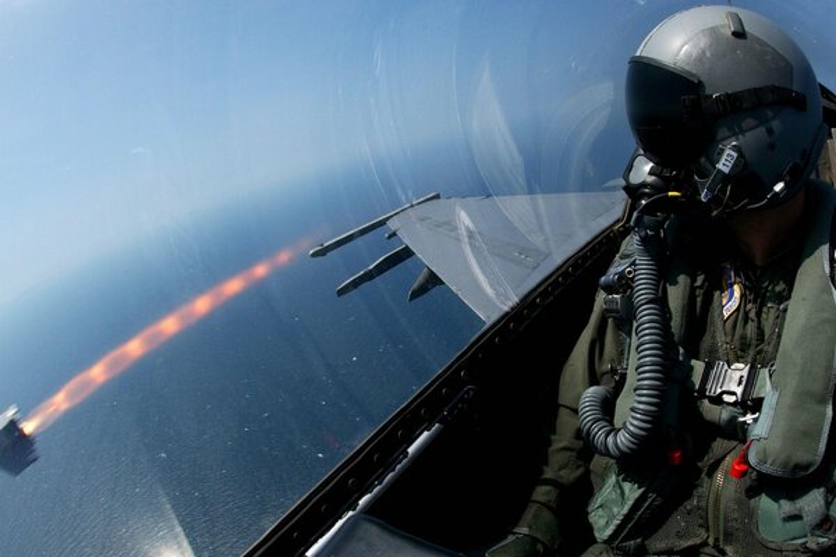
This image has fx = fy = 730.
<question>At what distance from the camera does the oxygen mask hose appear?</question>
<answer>1131 millimetres</answer>
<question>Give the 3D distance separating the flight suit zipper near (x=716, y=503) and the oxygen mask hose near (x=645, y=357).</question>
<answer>233 millimetres</answer>
